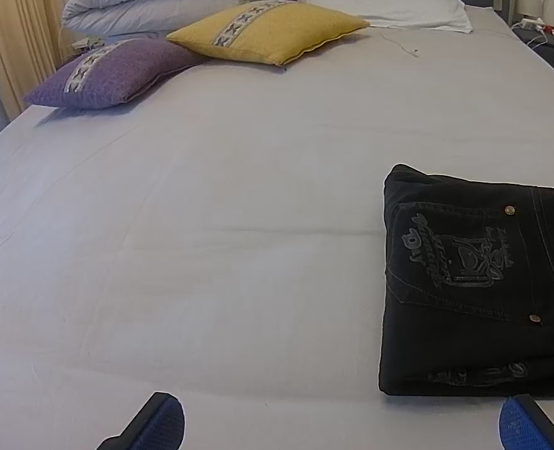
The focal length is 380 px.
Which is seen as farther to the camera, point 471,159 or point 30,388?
point 471,159

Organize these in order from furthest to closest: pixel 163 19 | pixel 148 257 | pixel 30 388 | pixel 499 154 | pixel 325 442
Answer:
1. pixel 163 19
2. pixel 499 154
3. pixel 148 257
4. pixel 30 388
5. pixel 325 442

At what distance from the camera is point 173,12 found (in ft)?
4.175

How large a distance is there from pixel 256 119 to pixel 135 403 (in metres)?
0.489

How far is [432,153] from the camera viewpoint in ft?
1.689

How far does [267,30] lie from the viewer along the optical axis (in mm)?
882

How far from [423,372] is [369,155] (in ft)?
1.130

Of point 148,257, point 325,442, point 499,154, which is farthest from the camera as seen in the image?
point 499,154

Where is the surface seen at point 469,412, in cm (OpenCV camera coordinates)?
(13.9, 13.5, 23.4)

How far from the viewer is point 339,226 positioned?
16.28 inches

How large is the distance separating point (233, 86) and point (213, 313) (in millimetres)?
590

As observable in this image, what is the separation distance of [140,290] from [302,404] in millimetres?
210

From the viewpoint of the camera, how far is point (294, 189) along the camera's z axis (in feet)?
1.560

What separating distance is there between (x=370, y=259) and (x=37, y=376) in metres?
0.358

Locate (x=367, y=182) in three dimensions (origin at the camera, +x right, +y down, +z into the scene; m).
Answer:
(0.110, -0.054, 0.472)

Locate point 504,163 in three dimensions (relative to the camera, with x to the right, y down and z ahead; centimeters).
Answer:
(31.8, -10.0, 48.6)

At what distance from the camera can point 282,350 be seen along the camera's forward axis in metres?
0.305

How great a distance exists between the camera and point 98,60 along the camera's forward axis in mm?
860

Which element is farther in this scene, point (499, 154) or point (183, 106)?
point (183, 106)

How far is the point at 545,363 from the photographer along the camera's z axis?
22.5 centimetres

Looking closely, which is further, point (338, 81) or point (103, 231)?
point (338, 81)

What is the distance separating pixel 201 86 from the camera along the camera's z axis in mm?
828

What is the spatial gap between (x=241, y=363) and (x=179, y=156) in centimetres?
38.0
